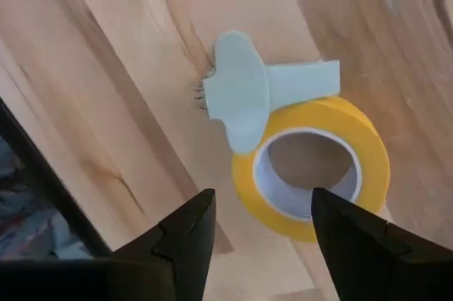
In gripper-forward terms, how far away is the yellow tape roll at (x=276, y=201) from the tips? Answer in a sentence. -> In the gripper's forward direction, the gap from the tips to the yellow tape roll at (x=276, y=201) measures 1.5 centimetres.
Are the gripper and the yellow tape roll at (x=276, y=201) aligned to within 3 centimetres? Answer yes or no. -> Yes.
